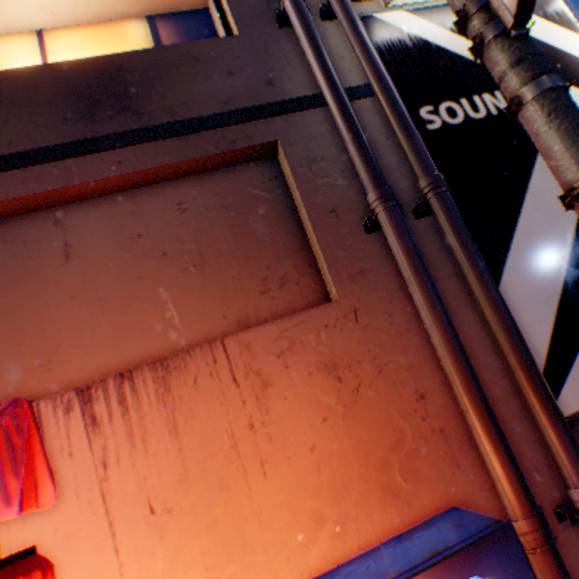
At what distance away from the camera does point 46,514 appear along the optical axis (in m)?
3.45

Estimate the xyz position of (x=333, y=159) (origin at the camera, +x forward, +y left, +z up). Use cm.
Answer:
(431, -42, 124)

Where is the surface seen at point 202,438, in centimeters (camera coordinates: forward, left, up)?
(360, 57, -100)

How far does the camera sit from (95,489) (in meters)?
3.50

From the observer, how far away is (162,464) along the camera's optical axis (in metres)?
3.54

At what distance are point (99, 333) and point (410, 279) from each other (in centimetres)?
249

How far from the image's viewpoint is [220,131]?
435cm

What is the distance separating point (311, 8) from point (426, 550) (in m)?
5.07

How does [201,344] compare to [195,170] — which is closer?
[201,344]

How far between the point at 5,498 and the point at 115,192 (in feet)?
8.03

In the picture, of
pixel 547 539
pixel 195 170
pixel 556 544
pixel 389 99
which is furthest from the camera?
pixel 195 170

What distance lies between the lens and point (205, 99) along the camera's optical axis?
4.45 m

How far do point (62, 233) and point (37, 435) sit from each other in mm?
1677

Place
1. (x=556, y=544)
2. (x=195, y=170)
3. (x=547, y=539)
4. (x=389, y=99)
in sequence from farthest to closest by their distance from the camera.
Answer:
(x=195, y=170), (x=389, y=99), (x=556, y=544), (x=547, y=539)

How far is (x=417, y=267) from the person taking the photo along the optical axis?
362cm

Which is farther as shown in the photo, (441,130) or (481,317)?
(441,130)

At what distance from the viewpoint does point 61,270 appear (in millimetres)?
4213

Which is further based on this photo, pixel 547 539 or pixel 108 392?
pixel 108 392

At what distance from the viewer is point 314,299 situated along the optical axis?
165 inches

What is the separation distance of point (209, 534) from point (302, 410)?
37.0 inches

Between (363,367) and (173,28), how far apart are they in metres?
5.04

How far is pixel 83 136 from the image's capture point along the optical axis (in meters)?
4.27

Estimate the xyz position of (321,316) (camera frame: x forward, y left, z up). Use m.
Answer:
(3.87, -0.28, -0.19)
